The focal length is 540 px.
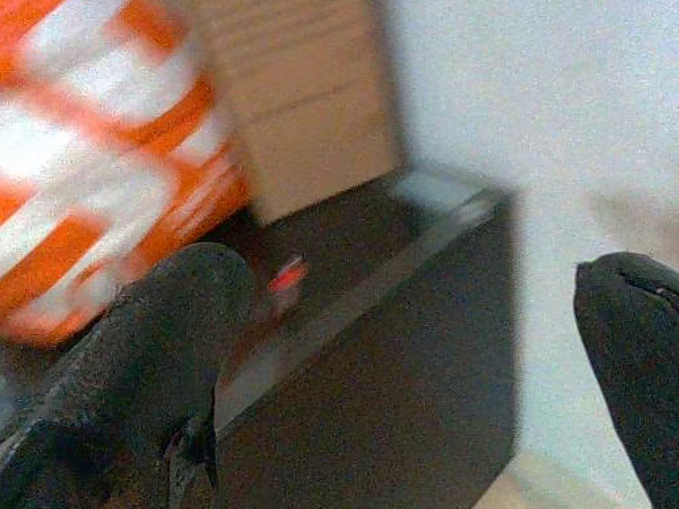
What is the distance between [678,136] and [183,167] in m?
0.45

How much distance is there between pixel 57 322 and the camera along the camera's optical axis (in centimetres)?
51.8

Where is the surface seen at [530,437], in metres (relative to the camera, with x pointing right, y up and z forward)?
(0.308, -0.293, 0.854)

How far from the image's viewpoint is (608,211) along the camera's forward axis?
52.1 cm

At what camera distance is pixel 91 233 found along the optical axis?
1.636ft

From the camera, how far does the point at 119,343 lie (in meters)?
0.07

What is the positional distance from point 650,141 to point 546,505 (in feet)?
2.01

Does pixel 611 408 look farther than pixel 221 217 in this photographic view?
No

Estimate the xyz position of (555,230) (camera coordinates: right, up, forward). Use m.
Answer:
(0.239, 0.026, 0.578)

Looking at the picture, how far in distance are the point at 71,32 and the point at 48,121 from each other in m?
0.07

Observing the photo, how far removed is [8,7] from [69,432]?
0.45 m

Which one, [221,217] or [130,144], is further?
[221,217]

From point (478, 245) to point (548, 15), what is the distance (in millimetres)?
227

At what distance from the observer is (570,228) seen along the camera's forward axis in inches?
22.18

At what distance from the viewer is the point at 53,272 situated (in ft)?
1.63

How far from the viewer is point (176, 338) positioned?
2.93 inches

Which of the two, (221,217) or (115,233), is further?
(221,217)

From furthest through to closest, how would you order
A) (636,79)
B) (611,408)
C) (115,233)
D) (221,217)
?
(221,217) → (115,233) → (636,79) → (611,408)

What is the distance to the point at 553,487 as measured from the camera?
837mm

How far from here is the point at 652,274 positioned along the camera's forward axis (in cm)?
8.4

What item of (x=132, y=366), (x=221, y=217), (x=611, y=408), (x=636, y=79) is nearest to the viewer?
(x=132, y=366)

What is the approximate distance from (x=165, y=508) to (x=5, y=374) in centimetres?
52.5

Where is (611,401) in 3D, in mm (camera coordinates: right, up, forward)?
(45, -24, 87)
